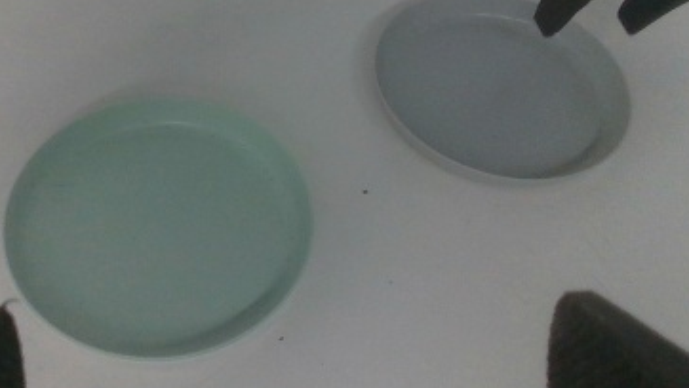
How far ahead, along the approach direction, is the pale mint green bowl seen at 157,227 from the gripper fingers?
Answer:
Looks like 40.0 cm.
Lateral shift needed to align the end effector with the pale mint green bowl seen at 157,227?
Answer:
Roughly 6.8 cm to the left for the pale mint green bowl seen at 157,227.
